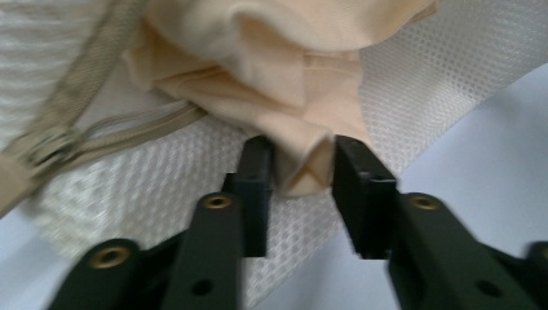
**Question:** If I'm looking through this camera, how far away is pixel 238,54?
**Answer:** 3.7 in.

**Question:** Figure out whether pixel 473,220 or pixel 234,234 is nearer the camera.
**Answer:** Pixel 234,234.

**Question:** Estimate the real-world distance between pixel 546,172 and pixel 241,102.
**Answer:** 7.6 in.

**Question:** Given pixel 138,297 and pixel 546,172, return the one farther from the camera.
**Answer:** Pixel 546,172.

